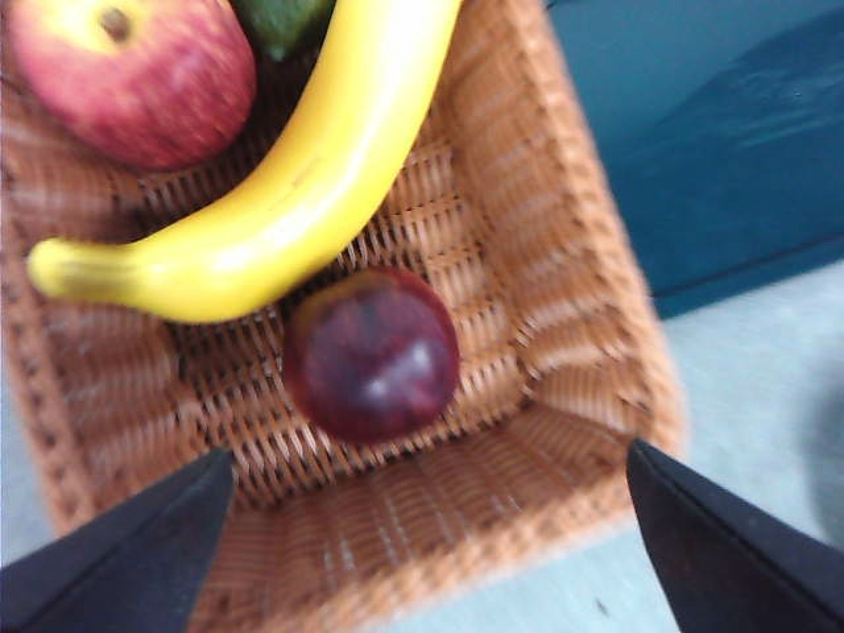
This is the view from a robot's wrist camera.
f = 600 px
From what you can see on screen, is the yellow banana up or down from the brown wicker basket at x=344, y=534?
up
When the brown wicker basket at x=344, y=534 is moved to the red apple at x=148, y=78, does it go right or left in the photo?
left
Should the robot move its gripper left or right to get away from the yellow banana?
right
